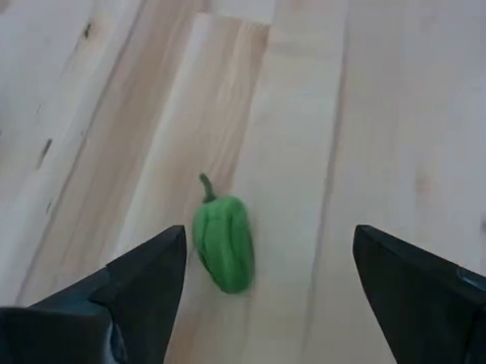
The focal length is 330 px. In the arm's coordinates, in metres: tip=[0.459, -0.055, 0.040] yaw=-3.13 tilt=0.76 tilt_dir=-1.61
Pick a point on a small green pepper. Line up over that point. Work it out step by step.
Small green pepper: at (222, 239)
Spot straight below the gripper: (259, 262)
Offset right in the image ≈ -0.016 m
Offset up in the image ≈ 0.006 m
Image right, in the arm's axes = (cos(yaw), sin(yaw)) = (cos(-3.13), sin(-3.13)) = (-1.000, -0.012)
Image up, in the arm's axes = (-sin(yaw), cos(yaw)) = (0.012, -1.000)
Move = offset right × image right + offset up × image up = -0.016 × (-1.000, -0.012) + 0.006 × (0.012, -1.000) = (0.016, -0.006) m
Goal = tip + move = (0.459, -0.055) + (0.016, -0.006) = (0.475, -0.061) m
Length of the move = √(0.016² + (-0.006)²) = 0.017 m
Lined up before moving (within 0.02 m)? 0.017 < 0.02, so yes
